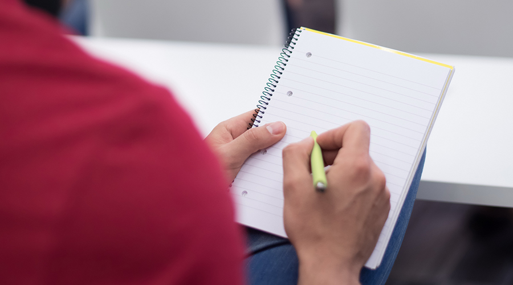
- which nearer the notebook near (x=338, y=101) or the green pen near (x=317, y=166): green pen
- width (the green pen near (x=317, y=166)) (centimeters): 1.0
- point-to-point distance the metal spiral binding near (x=275, y=77)–the green pen near (x=317, y=166) (centimeters): 14.6
